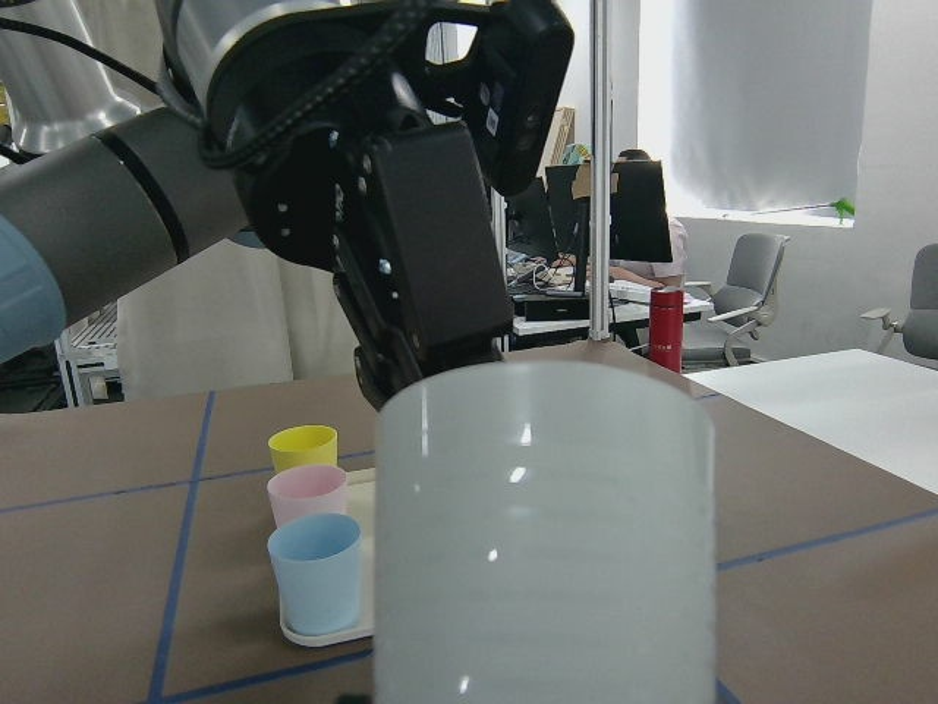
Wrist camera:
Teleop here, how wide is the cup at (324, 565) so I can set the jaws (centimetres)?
6.8 cm
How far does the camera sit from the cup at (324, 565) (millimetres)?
536 mm
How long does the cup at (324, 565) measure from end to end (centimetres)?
9.7 cm
